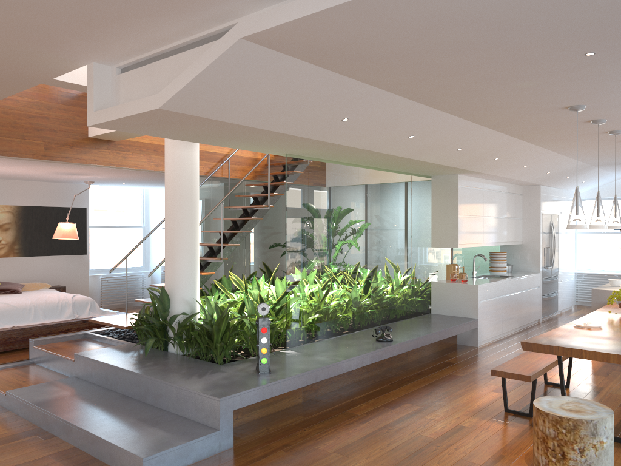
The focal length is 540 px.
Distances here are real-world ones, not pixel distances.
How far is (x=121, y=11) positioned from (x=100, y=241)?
26.5ft

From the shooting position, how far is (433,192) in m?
7.39

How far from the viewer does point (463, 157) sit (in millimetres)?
6052

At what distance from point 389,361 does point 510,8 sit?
4229mm

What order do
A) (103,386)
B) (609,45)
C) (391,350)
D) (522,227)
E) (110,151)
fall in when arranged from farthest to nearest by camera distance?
1. (522,227)
2. (110,151)
3. (391,350)
4. (103,386)
5. (609,45)

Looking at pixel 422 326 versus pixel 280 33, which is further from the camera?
pixel 422 326

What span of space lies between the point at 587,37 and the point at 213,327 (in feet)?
11.1

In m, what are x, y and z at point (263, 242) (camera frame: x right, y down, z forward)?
(-0.73, 0.15, 8.38)

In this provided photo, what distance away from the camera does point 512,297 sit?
791 cm

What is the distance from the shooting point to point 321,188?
5601mm

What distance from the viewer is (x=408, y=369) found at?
590 centimetres

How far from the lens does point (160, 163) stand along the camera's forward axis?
6.81 metres

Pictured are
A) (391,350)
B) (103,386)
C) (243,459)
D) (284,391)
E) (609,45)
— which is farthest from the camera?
(391,350)

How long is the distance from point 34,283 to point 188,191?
4.81 m

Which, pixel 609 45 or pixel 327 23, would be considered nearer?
pixel 327 23

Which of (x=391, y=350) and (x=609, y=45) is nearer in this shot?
(x=609, y=45)

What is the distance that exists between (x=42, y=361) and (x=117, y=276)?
4.94 meters

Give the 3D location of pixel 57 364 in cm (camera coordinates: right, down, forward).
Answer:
(-248, 129, 527)

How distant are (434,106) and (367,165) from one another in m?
1.87

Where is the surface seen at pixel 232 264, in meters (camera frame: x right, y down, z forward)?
(-1.14, 0.46, 7.90)

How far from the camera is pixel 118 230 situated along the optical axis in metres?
10.6

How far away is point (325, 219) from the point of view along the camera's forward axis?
566cm

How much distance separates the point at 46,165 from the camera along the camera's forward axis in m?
6.85
